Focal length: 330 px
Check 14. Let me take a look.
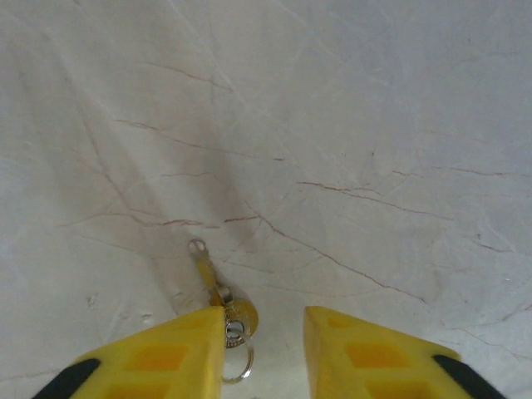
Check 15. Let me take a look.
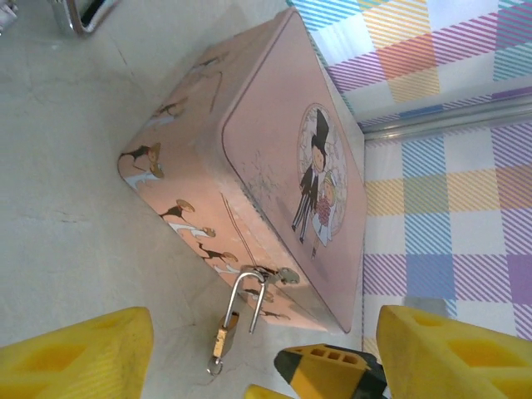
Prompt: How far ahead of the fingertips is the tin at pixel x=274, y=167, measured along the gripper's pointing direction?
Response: approx. 13.0 cm

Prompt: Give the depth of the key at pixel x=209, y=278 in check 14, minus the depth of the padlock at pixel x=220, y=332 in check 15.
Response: -15.9 cm

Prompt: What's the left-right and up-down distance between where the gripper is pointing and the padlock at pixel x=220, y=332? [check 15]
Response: left by 3.2 cm, then down by 13.3 cm

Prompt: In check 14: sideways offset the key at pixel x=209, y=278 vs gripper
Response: left by 1.6 cm

